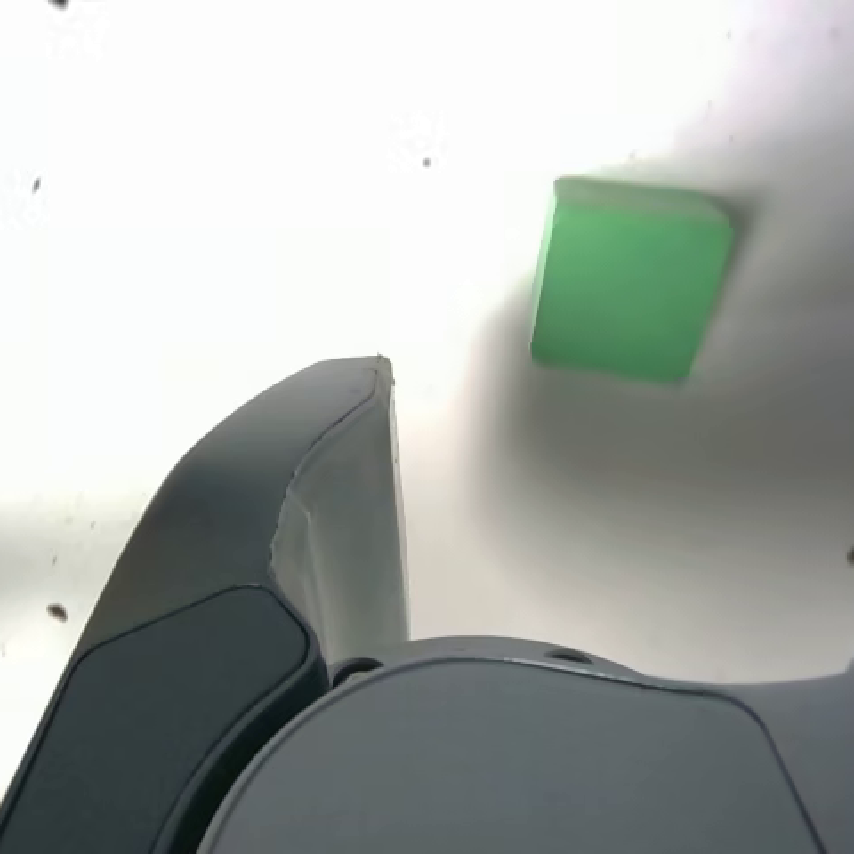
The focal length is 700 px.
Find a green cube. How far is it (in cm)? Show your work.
Position in the image: (632, 257)
Edge pixels: (539, 266), (717, 293)
Size in the image = √((717 - 539)² + (293 - 266)²) = 180 px
Physical size ≈ 4.1 cm
Distance from the camera = focal length × physical size / size in the image = 700 × 4.1 / 180 = 15.9 cm
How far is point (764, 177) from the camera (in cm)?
18.1
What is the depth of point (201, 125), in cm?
20.4
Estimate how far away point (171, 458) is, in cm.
26.8
